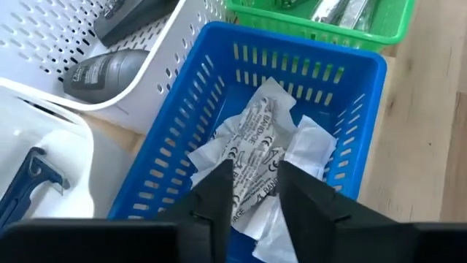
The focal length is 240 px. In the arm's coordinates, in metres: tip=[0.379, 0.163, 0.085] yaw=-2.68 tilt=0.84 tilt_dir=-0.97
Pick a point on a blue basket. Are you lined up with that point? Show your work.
Blue basket: pixel (306, 53)
Where the gripper would land if lowered straight down: (262, 195)
Gap right in the picture ≈ 0.033 m
Gap up in the picture ≈ 0.076 m
Picture right, in the arm's axes = (cos(yaw), sin(yaw)) = (cos(-2.68), sin(-2.68)) = (-0.895, -0.445)
Picture up, in the arm's axes = (-sin(yaw), cos(yaw)) = (0.445, -0.895)
Move = gap right × picture right + gap up × picture up = 0.033 × (-0.895, -0.445) + 0.076 × (0.445, -0.895) = (0.004, -0.083) m
Target = tip + move = (0.379, 0.163) + (0.004, -0.083) = (0.383, 0.080) m
Distance to move = √(0.004² + (-0.083)²) = 0.083 m
Lined up (within 0.02 m)? 0.083 ≥ 0.02, so no
